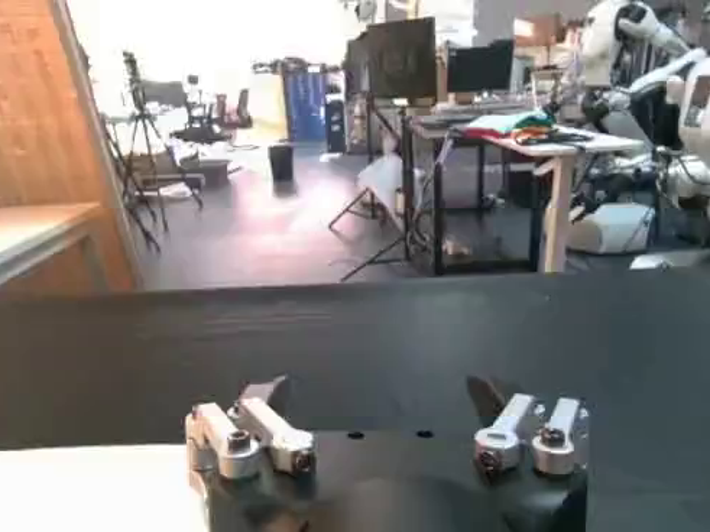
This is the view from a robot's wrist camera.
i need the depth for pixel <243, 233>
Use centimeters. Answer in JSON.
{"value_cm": 376.5}

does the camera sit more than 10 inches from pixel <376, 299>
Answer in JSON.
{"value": true}

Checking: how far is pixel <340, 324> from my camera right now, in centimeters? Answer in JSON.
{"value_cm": 53.4}

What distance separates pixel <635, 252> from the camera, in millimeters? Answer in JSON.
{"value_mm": 2825}

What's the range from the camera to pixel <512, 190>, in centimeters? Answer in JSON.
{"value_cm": 420.2}

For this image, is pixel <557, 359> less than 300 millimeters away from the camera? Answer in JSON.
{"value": false}

